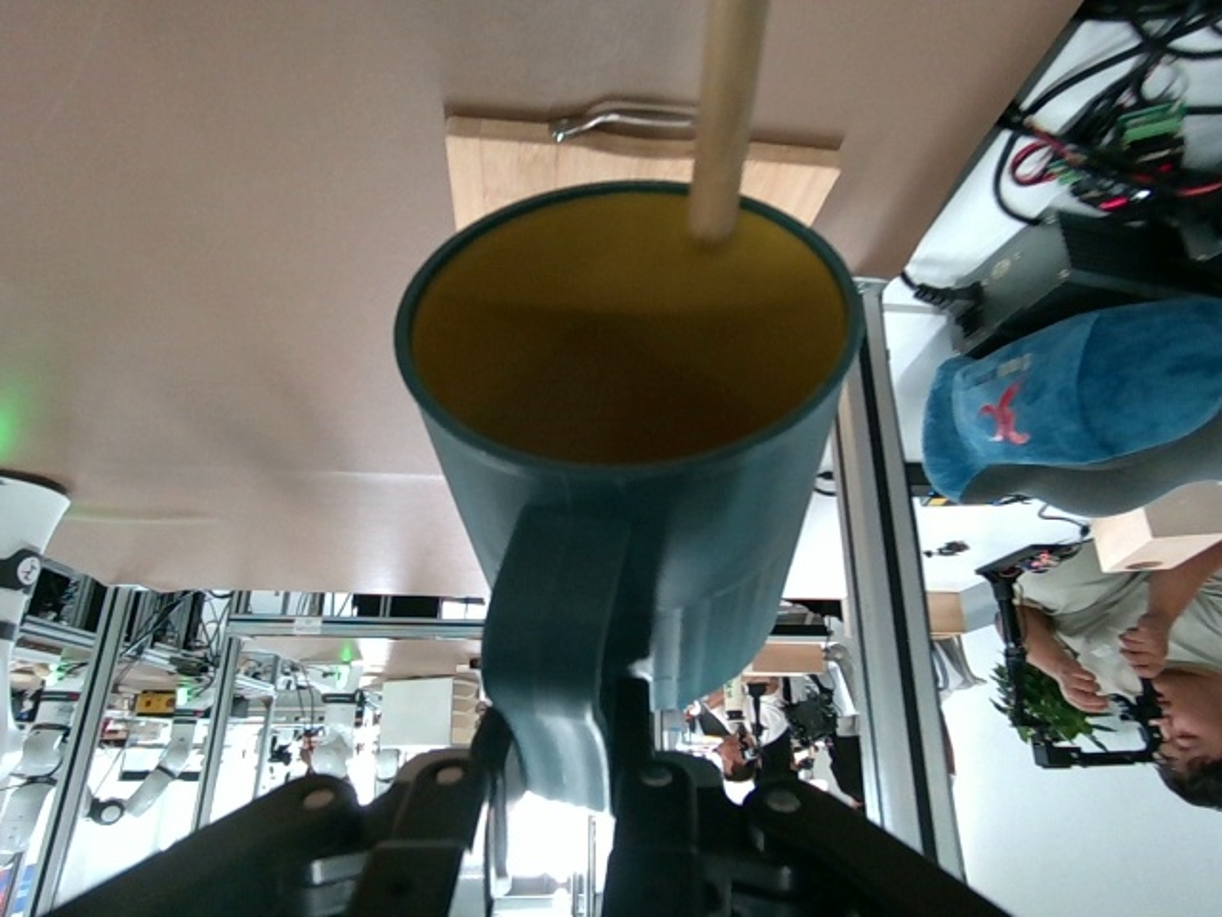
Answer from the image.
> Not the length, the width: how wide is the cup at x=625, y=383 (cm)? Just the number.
7.4
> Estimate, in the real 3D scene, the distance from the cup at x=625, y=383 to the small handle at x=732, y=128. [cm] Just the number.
7.6
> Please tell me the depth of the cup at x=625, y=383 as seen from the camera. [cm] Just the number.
20.4
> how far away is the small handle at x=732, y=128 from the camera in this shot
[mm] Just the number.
145
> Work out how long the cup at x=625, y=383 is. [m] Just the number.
0.124
